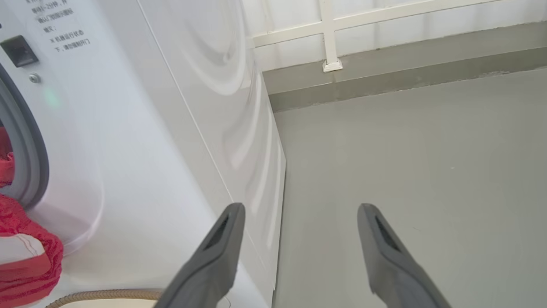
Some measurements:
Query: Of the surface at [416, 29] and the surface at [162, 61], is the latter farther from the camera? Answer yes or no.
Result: no
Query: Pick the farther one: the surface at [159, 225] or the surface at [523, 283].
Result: the surface at [523, 283]
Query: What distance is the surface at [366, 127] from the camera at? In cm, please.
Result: ~81.3 cm
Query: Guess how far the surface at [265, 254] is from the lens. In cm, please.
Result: ~46.0 cm
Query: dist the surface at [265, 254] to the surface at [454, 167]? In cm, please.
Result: ~46.0 cm
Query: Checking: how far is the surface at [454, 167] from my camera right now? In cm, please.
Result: ~60.2 cm
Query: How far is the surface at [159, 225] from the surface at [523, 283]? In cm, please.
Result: ~52.0 cm
